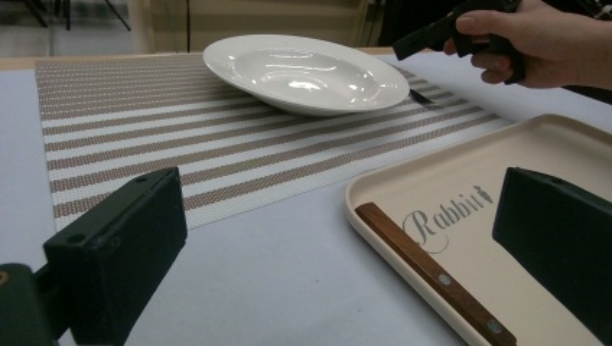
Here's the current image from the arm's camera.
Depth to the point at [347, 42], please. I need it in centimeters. 198.6 cm
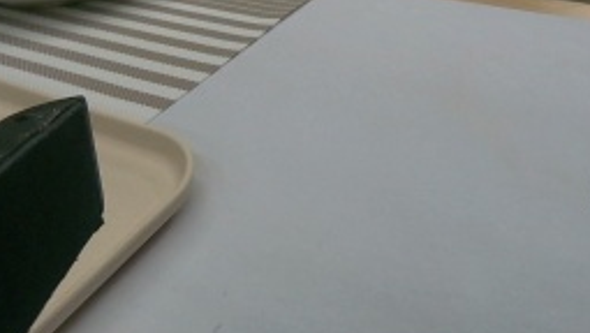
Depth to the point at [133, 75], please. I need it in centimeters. 30.6 cm
